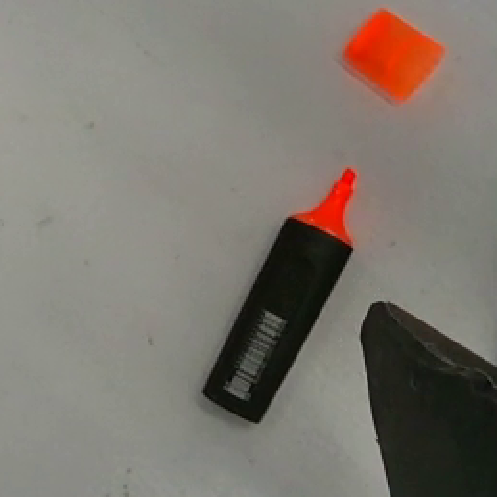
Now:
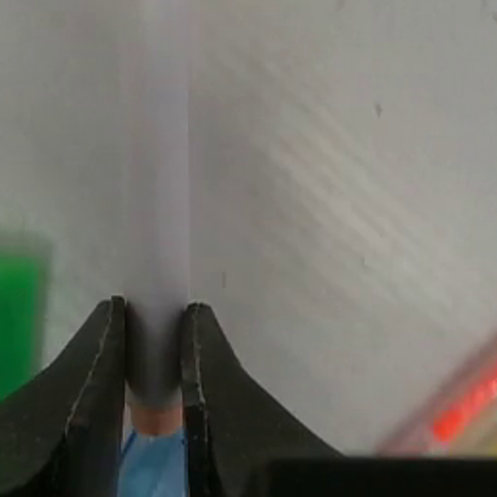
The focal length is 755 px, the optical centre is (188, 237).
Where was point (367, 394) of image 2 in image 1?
out of view
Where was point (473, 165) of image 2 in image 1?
out of view
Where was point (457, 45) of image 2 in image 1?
out of view
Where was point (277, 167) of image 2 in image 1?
out of view
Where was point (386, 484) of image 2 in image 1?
on the gripper
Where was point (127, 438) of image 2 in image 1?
out of view
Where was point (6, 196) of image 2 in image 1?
out of view
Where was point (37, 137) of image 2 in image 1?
out of view
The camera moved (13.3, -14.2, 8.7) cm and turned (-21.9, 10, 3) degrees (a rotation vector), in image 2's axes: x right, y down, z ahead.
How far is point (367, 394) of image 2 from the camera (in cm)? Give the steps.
In image 1: out of view, so can't triangulate
Depth by eye ≈ 18.5 cm
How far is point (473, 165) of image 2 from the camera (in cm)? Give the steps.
In image 1: out of view, so can't triangulate
Depth by eye ≈ 17.7 cm
